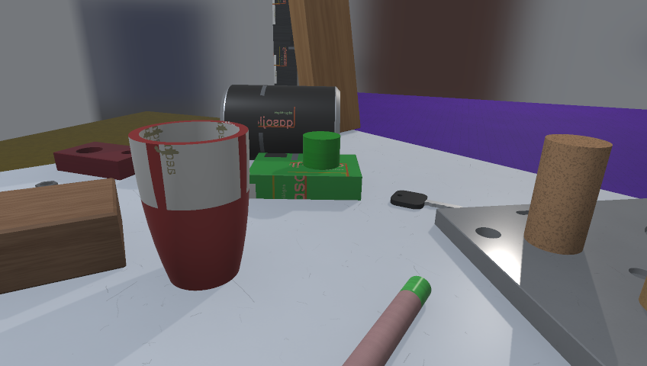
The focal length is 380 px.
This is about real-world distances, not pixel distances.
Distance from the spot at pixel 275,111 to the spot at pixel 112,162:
14.5 centimetres
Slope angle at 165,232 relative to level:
84°
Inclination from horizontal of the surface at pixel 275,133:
88°
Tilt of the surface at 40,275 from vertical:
0°
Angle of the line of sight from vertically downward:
70°
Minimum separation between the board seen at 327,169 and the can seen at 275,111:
1.3 centimetres
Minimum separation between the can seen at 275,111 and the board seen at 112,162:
6.4 centimetres
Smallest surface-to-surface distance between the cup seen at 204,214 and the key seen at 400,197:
12.6 centimetres
